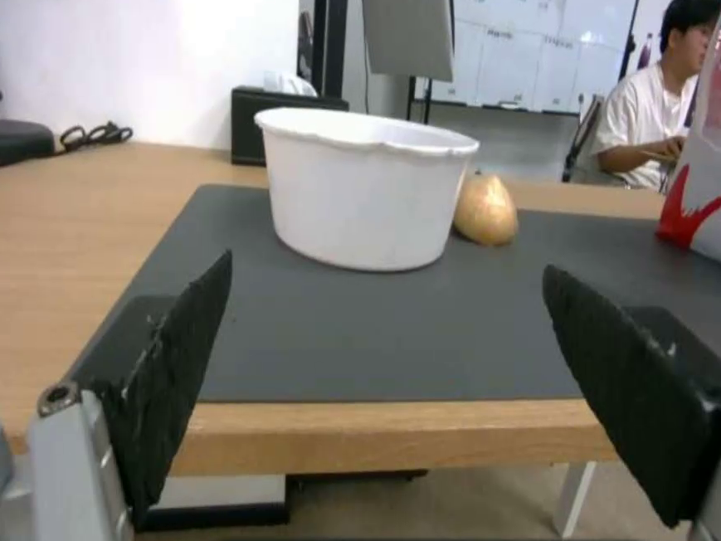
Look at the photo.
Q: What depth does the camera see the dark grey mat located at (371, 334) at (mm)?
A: approx. 297mm
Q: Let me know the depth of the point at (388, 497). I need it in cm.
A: approx. 120.4cm
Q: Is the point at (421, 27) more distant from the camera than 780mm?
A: yes
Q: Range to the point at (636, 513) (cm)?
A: approx. 127.4cm
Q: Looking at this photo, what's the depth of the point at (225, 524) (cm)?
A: approx. 105.7cm
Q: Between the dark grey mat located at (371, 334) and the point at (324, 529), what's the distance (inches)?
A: approx. 37.0in
